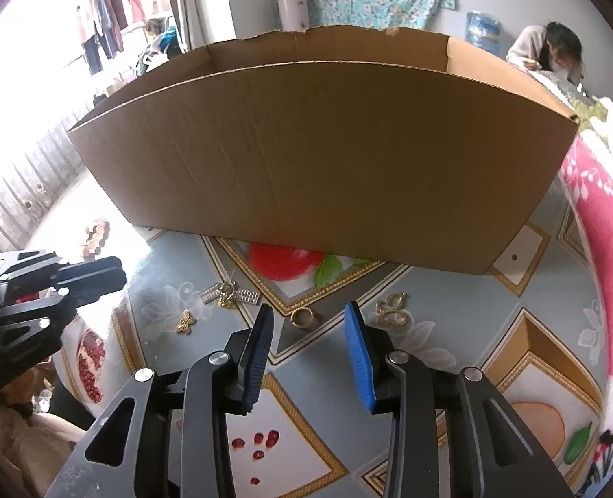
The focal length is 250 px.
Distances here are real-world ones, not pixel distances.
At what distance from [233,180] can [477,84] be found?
0.347 ft

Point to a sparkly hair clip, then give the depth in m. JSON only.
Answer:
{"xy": [230, 296], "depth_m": 0.141}

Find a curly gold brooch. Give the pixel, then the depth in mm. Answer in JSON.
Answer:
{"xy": [393, 307], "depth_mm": 127}

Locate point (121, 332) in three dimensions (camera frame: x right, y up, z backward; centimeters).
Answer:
(-13.2, -5.9, -13.5)

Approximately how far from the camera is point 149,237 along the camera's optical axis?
184mm

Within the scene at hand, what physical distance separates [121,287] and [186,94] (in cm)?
13.6

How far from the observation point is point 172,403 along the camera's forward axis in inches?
2.59

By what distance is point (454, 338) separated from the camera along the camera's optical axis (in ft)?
0.363

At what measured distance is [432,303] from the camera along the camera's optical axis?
0.125 m

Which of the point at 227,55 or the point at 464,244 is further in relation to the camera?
the point at 227,55

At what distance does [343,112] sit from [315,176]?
33 millimetres

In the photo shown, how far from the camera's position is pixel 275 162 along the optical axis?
0.318ft

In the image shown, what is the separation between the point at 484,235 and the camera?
0.097 meters

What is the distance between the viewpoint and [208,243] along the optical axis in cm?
16.9

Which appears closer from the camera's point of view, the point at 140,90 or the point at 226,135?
the point at 226,135

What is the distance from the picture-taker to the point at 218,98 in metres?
0.074

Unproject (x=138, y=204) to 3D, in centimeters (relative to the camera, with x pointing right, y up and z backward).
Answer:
(-12.8, 3.4, -15.8)

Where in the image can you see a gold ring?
[301, 318]

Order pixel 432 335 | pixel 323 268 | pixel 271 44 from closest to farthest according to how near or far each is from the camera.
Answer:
1. pixel 432 335
2. pixel 323 268
3. pixel 271 44

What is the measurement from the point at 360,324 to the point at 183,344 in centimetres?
10.3

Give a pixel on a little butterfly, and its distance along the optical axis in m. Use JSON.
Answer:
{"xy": [186, 321], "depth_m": 0.136}
